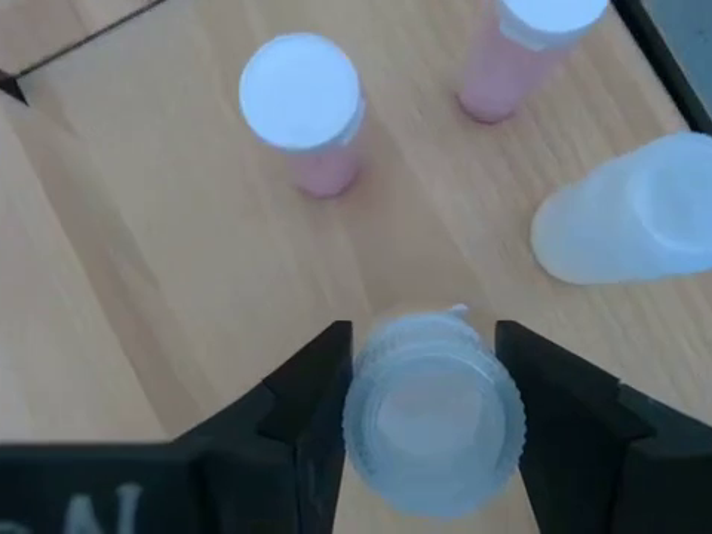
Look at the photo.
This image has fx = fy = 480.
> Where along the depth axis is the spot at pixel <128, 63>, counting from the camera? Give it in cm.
17 cm, roughly.
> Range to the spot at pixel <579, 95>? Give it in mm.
Somewhere near 162 mm.
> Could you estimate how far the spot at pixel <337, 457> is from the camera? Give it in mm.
Close to 85 mm.
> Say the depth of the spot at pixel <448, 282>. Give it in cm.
It's roughly 16 cm from the lens.
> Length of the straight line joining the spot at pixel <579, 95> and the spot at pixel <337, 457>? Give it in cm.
Estimated: 15 cm.
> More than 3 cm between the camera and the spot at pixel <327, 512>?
Yes.
